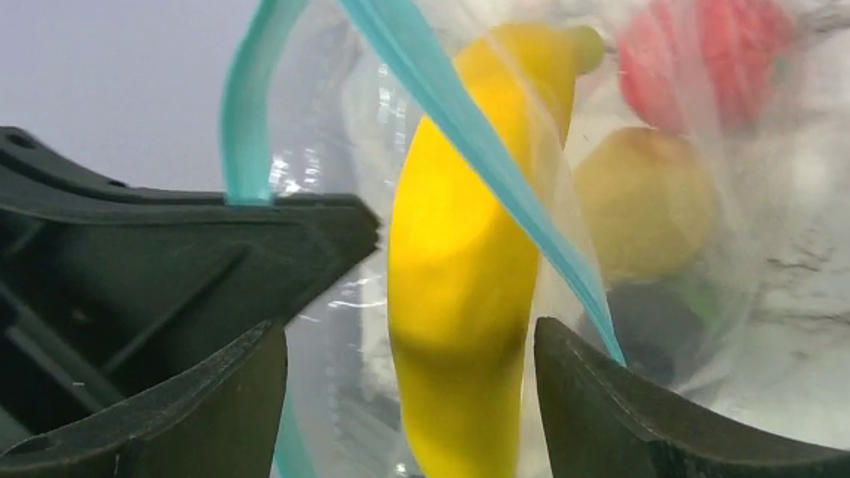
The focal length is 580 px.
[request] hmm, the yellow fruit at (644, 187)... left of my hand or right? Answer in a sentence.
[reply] Aligning the TCP with the yellow fruit at (644, 187) requires a shift to the right.
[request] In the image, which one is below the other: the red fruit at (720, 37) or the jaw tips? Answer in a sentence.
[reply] The jaw tips appear below the red fruit at (720, 37) in the image.
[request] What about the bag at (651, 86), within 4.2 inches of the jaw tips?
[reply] no
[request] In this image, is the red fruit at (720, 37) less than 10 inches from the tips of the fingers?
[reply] yes
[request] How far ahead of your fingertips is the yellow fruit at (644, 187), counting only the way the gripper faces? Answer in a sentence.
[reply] Counting only the direction the gripper points, the yellow fruit at (644, 187) is ahead of the jaw tips by 5.0 inches.
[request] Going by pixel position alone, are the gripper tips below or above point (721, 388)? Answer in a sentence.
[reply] The gripper tips appear above point (721, 388) in the image.
